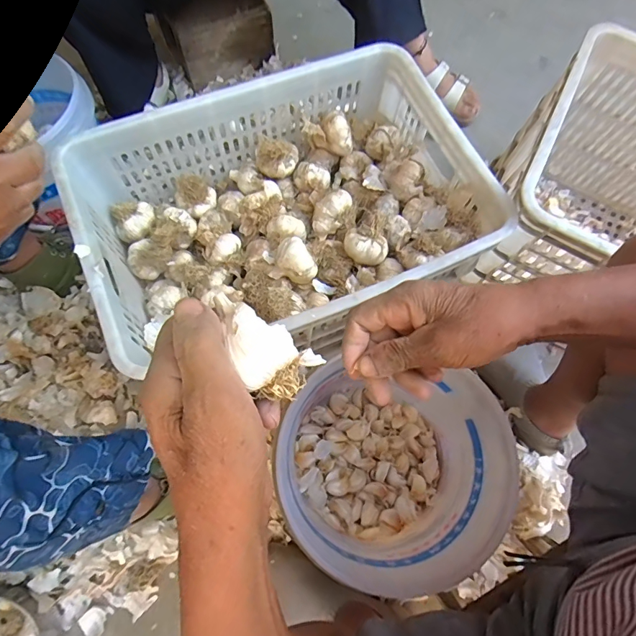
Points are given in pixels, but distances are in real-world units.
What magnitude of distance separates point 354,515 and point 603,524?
30.3 cm

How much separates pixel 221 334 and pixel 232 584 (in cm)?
11.7

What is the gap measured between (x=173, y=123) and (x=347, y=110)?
0.288m

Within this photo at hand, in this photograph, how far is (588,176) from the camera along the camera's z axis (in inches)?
32.77

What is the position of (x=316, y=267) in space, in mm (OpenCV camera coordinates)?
(-3, -71, 576)

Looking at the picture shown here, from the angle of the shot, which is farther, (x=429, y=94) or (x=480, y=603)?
(x=429, y=94)

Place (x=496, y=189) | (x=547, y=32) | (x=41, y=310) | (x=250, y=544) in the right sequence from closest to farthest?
(x=250, y=544) → (x=496, y=189) → (x=41, y=310) → (x=547, y=32)

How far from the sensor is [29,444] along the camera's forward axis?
32.9 cm

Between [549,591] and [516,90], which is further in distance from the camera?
[516,90]

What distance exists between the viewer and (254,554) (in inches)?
7.95

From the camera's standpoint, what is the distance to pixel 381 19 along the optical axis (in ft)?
2.596

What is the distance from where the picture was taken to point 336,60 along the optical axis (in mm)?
618

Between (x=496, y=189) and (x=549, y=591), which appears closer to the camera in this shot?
(x=549, y=591)

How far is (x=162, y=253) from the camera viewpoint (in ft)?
2.090

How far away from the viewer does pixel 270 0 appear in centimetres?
117.7

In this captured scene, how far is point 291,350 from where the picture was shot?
21.7 cm

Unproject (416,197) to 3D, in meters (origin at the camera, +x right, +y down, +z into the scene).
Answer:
(0.153, -0.188, 0.643)

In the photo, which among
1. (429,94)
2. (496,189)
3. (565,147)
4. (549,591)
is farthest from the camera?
(565,147)

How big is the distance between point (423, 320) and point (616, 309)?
12.2cm

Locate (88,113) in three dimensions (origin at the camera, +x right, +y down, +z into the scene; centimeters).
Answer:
(-39.5, -35.2, 70.8)

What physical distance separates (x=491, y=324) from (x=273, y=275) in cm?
37.1

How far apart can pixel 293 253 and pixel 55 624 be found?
648mm

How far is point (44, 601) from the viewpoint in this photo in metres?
0.592
